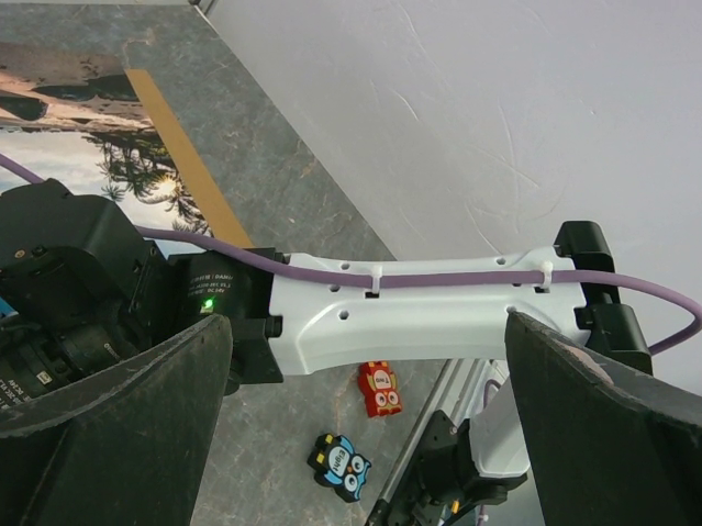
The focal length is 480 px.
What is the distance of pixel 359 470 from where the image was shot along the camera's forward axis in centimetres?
53.3

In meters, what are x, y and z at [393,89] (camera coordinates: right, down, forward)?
(0.067, -0.267, 0.728)

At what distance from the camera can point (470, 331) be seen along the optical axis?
10.44 inches

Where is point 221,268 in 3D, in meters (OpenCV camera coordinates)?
(-0.077, 0.003, 0.287)

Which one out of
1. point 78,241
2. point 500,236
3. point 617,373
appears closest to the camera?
point 617,373

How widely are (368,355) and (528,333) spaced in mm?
168

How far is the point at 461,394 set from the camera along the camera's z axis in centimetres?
75.1

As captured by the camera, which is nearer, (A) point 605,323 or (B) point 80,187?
(A) point 605,323

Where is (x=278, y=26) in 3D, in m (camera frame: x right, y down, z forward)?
(-0.117, -0.382, 0.771)

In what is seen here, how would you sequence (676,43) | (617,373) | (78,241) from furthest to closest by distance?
(676,43)
(78,241)
(617,373)

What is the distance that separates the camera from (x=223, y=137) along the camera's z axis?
66.9 centimetres

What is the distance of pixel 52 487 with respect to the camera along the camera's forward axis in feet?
0.22

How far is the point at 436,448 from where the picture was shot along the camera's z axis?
25.13 inches

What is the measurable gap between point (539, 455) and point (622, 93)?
619 millimetres

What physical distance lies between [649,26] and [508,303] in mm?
494

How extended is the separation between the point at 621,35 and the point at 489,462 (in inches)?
20.77

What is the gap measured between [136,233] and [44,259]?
5.0 centimetres

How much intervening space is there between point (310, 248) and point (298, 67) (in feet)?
1.06

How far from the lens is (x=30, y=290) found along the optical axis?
0.23 metres

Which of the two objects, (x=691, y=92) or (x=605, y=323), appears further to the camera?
(x=691, y=92)

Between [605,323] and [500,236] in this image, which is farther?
[500,236]

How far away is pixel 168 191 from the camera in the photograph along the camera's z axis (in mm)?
559

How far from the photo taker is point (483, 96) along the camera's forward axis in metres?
0.67
